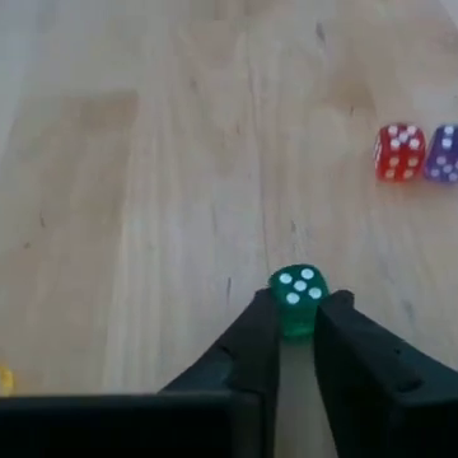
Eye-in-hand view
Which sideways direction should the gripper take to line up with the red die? Right.
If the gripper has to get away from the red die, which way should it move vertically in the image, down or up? Down.
